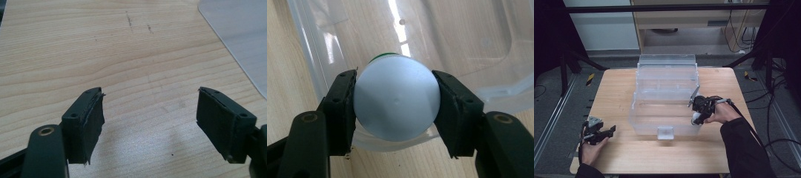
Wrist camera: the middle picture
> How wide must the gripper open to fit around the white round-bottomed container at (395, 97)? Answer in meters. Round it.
0.04 m
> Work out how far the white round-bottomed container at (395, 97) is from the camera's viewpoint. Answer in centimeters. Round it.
8 cm
